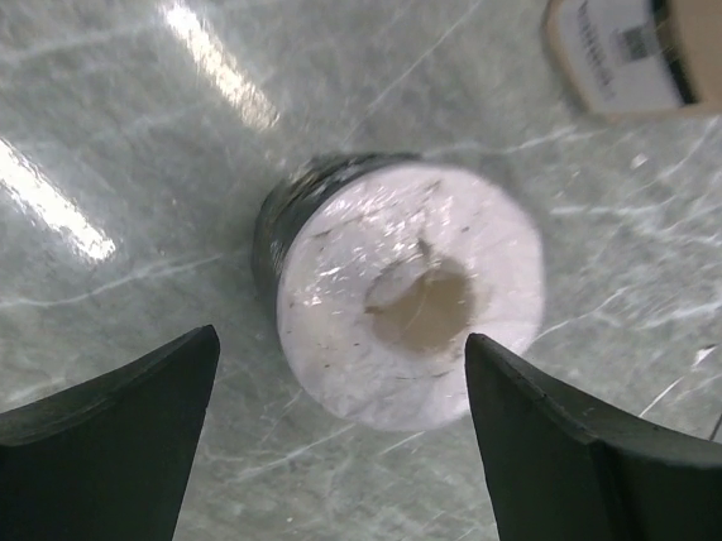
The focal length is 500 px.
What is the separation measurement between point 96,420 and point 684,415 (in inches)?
17.63

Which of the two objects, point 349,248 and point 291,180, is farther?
point 291,180

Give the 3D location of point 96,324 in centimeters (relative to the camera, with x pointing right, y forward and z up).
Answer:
(-12.9, 23.9, -2.6)

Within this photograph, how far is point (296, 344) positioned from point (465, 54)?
0.185m

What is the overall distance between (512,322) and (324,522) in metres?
0.208

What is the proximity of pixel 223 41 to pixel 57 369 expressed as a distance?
0.576ft

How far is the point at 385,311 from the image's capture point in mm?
167

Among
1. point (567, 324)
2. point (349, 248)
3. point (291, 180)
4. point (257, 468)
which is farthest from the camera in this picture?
point (567, 324)

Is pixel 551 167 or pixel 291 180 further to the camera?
pixel 551 167

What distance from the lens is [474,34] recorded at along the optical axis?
258 mm

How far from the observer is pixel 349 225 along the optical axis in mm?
157

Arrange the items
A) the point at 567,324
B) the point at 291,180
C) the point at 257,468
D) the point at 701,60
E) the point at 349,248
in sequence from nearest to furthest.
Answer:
the point at 349,248
the point at 701,60
the point at 291,180
the point at 257,468
the point at 567,324

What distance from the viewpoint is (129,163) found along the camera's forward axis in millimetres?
225

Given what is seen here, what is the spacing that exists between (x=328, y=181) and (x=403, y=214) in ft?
0.105

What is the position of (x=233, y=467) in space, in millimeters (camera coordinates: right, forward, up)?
(-74, 282, -114)

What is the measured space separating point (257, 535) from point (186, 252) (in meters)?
0.183

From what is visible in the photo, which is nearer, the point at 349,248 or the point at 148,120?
the point at 349,248

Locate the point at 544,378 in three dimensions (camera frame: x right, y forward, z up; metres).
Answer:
(0.039, 0.104, -0.023)

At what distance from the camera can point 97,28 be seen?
208mm

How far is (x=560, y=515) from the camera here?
0.257 feet

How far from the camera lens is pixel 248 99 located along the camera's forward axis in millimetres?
233

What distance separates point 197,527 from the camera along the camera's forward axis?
0.286 meters

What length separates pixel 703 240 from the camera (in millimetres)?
348
